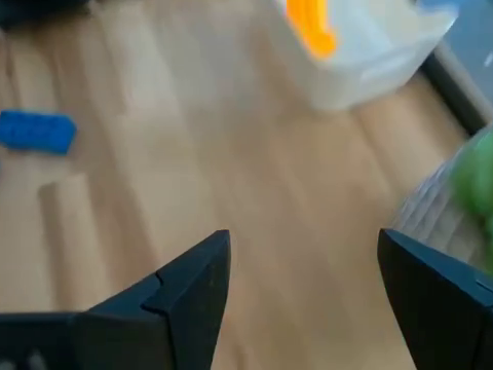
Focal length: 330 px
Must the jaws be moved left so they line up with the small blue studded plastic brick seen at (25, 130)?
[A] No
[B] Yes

[B]

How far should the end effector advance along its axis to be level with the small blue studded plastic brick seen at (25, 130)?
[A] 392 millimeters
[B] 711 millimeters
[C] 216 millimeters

[C]

